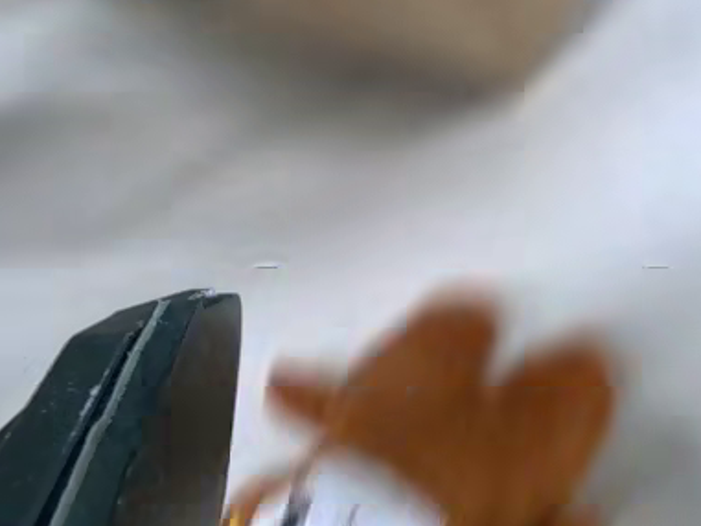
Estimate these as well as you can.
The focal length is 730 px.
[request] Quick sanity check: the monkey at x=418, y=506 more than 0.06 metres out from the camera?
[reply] Yes.
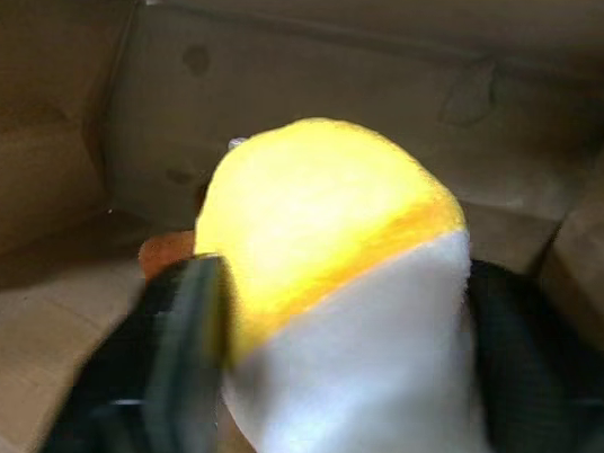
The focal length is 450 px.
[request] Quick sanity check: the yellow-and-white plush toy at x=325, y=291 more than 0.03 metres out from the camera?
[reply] Yes.
